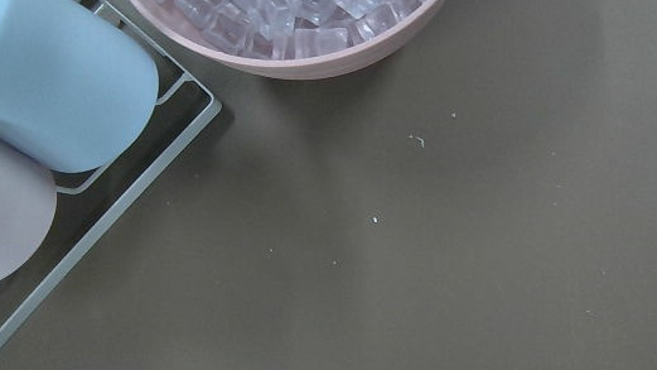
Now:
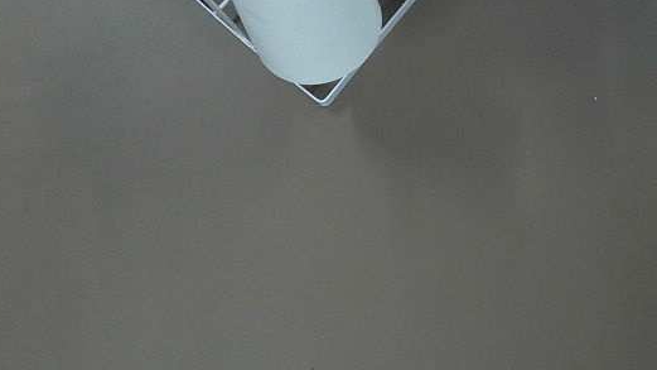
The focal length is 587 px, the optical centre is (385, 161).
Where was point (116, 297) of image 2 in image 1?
out of view
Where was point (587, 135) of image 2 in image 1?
out of view
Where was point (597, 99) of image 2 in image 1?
out of view
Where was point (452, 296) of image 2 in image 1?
out of view
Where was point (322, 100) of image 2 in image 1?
out of view
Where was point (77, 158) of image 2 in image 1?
out of view
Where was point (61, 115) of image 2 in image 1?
out of view
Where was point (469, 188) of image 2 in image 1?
out of view
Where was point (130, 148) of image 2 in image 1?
out of view
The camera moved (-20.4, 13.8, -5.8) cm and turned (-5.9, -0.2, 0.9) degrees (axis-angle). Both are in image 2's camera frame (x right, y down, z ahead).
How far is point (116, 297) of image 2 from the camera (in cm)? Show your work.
Match in image 1: out of view, so can't triangulate
Depth ~ 41.5 cm
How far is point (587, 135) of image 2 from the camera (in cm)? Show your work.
Match in image 1: out of view, so can't triangulate
Depth ~ 40.1 cm
